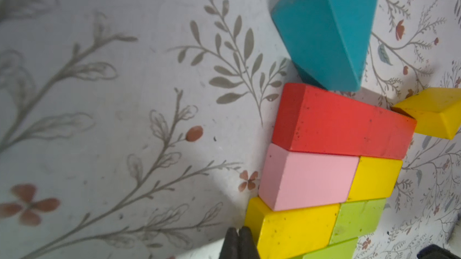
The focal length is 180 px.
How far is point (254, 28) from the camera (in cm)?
8.0
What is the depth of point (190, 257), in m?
0.10
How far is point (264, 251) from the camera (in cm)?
9.5
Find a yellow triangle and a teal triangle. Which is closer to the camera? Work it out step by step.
Yellow triangle: at (436, 113), depth: about 12.2 cm
Teal triangle: at (326, 27), depth: about 6.5 cm
Comparison: 6.5 < 12.2
Closer: teal triangle
